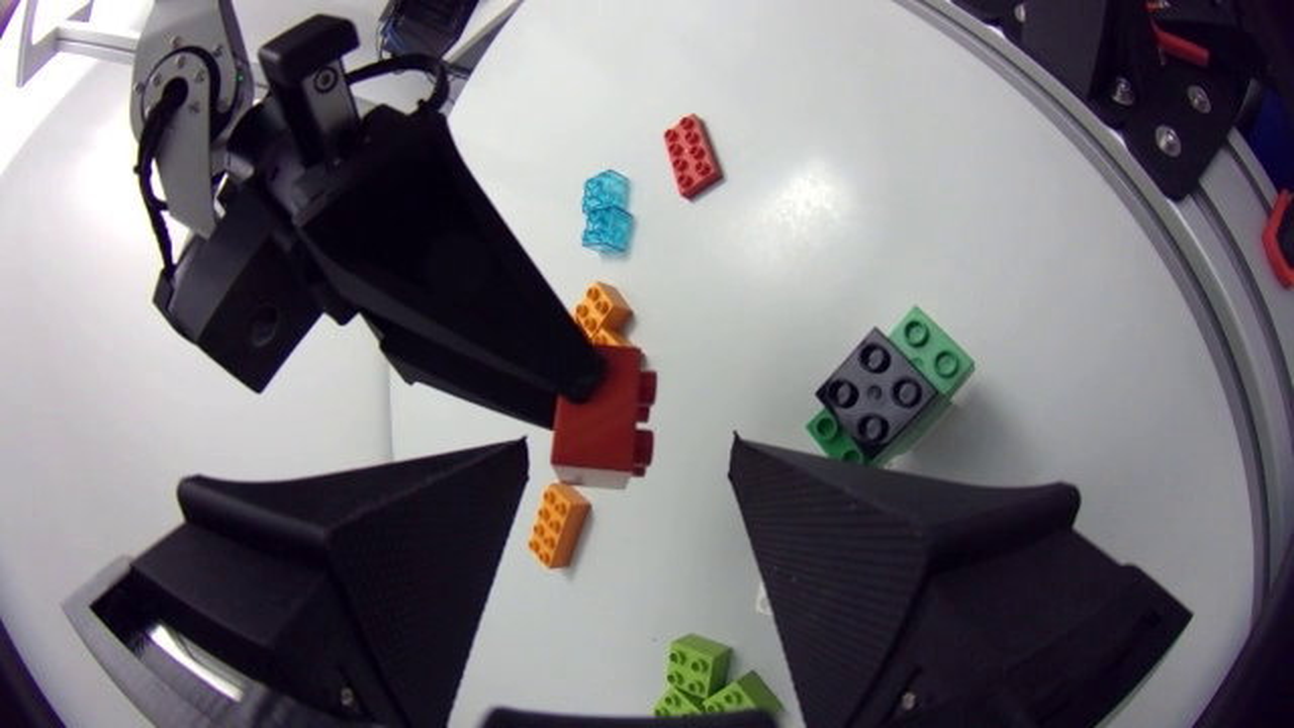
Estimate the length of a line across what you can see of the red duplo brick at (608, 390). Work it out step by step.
Physical size ≈ 2.9 cm
Edges: (600, 468), (613, 347)
Apparent size = √((613 − 600)² + (468 − 347)²) = 122 px
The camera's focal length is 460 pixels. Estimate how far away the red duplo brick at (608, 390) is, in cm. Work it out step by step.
Distance from the camera = focal length × physical size ÷ apparent size = 460 × 2.9 ÷ 122 = 10.9 cm
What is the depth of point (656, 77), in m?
0.369
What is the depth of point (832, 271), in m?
0.225
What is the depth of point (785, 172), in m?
0.257
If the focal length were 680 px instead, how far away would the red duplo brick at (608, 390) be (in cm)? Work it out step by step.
Distance from the camera = focal length × physical size ÷ apparent size = 680 × 2.9 ÷ 122 = 16.2 cm
